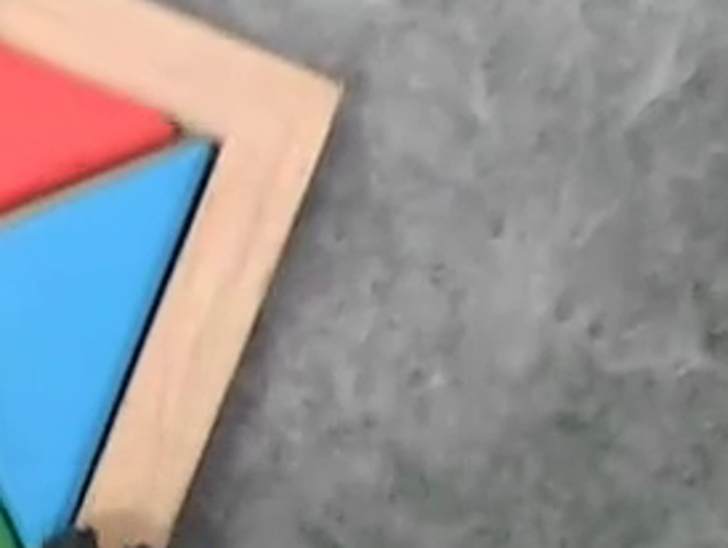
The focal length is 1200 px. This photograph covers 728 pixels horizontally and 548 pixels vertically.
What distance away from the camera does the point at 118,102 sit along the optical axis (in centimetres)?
12.2

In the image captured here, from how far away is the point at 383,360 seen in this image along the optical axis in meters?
0.140

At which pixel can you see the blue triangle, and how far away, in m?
[51,331], 0.121 m

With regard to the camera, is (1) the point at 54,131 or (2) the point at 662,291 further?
(2) the point at 662,291

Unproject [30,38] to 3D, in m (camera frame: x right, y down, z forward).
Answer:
(-0.034, -0.024, 0.121)

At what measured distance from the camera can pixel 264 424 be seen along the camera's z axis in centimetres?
13.6

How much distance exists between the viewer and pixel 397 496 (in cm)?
14.0

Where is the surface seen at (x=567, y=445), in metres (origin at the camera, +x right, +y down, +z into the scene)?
(0.023, 0.020, 0.145)

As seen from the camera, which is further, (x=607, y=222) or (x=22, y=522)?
(x=607, y=222)

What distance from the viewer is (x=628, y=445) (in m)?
0.147

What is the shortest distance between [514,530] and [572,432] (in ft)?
0.043

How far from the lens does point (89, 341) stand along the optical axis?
0.122 meters

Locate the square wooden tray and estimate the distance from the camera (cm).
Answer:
(237, 275), 12.6 cm

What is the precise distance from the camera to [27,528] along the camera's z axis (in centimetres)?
11.9

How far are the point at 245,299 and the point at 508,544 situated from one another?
0.044 meters

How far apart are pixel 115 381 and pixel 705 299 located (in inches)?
2.77

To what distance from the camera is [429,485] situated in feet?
0.461
